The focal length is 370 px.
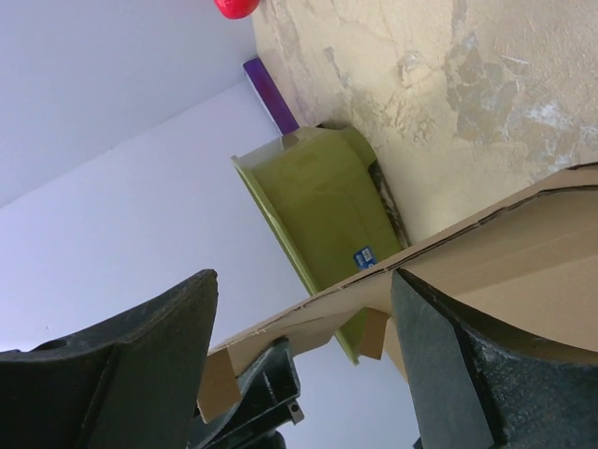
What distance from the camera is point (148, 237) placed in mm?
810

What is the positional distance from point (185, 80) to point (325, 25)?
43.3 centimetres

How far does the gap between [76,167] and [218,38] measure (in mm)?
433

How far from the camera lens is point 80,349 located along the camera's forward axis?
67 millimetres

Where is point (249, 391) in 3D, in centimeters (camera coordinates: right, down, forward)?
(-4.6, 13.0, 29.5)

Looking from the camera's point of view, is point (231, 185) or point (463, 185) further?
point (231, 185)

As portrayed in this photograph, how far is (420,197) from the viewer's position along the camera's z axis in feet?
1.46

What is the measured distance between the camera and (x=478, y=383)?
0.07m

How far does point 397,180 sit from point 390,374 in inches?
19.63

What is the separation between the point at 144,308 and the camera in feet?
0.32

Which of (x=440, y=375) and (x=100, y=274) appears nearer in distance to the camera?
(x=440, y=375)

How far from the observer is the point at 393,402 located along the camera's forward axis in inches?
31.09

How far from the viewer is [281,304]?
80.6 cm

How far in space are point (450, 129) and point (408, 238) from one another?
0.26 meters

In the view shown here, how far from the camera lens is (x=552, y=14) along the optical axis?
7.37 inches

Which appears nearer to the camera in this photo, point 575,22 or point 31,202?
point 575,22

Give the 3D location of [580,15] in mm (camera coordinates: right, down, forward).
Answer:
(133, -104, 176)
